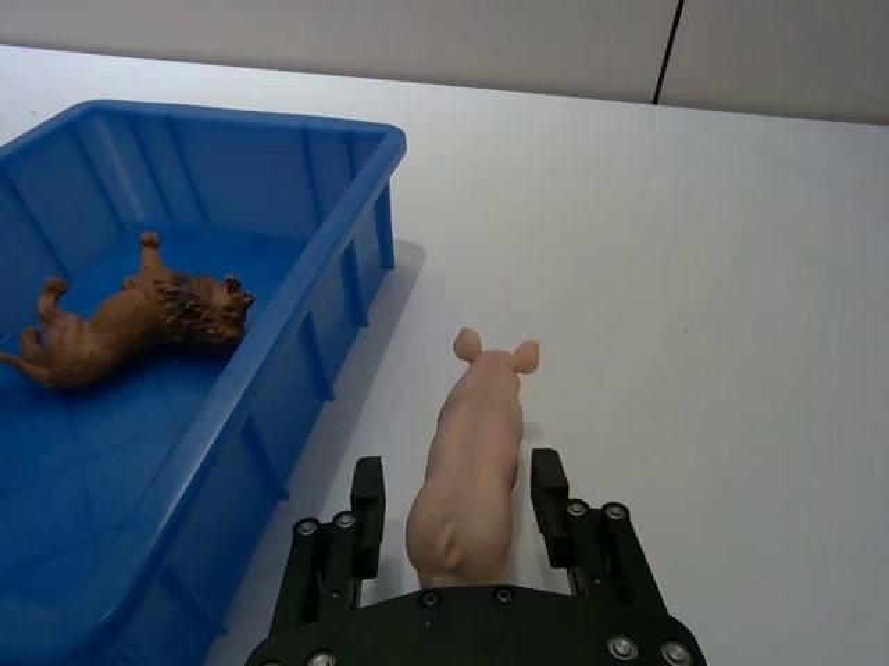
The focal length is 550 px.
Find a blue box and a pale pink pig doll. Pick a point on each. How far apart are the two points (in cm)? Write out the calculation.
Blue box: at (224, 117), depth ≈ 27.0 cm
Pale pink pig doll: at (471, 465), depth ≈ 15.5 cm
Offset in the image plane ≈ 18.6 cm
Depth offset = 27.0 − 15.5 = 11.5 cm
Total distance = √(offset in the image plane² + depth offset²) = √(18.6² + 11.5²) = 21.9 cm
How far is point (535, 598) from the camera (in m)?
0.11
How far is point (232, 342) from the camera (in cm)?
24.3
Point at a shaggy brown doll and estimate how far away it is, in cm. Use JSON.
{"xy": [134, 328], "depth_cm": 23.7}
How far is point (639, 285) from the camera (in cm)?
29.7
